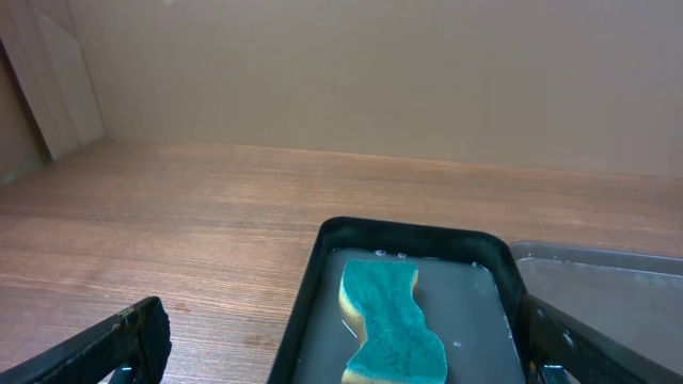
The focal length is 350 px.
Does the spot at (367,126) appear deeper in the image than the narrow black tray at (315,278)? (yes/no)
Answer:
yes
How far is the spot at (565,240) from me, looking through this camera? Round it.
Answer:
42 cm
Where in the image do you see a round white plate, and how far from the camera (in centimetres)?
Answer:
not in view
